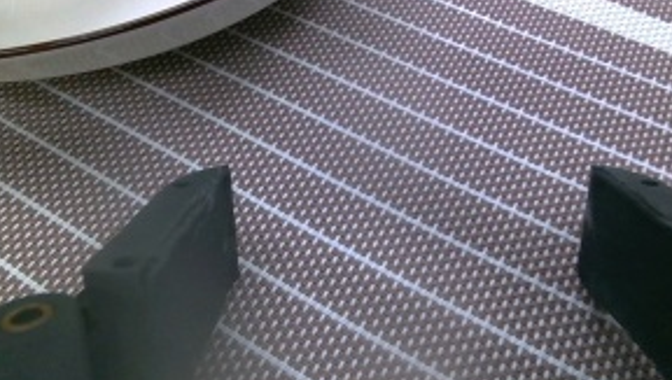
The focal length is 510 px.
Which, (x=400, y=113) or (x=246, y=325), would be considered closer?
(x=246, y=325)

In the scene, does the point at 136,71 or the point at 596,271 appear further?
the point at 136,71

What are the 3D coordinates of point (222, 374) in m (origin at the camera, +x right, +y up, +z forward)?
(-0.021, -0.034, 0.098)

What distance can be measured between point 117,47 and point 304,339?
0.222 ft

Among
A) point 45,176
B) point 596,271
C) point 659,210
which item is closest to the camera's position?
point 659,210

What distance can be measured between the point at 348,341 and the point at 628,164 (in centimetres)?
7.5

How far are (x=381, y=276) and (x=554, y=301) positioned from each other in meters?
0.035

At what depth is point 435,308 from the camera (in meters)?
0.101

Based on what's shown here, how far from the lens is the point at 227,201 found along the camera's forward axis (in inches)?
3.47

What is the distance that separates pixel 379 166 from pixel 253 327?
44mm

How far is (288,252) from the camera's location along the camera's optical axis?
0.354ft

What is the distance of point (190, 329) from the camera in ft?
0.243

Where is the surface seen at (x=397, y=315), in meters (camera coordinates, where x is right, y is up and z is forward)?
(0.012, -0.025, 0.101)

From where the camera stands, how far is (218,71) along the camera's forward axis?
5.19 inches

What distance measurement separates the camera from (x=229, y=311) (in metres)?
0.103

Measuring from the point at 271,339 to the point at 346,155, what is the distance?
0.144 feet

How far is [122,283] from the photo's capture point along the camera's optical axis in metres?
0.062

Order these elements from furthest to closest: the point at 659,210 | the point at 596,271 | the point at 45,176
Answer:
the point at 45,176 → the point at 596,271 → the point at 659,210

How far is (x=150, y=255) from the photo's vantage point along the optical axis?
0.213 ft

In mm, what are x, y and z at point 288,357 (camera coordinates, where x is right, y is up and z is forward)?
(-9, -32, 98)

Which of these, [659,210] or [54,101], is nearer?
[659,210]

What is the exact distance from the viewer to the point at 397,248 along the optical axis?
107mm

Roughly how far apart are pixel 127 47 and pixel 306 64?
0.148 feet
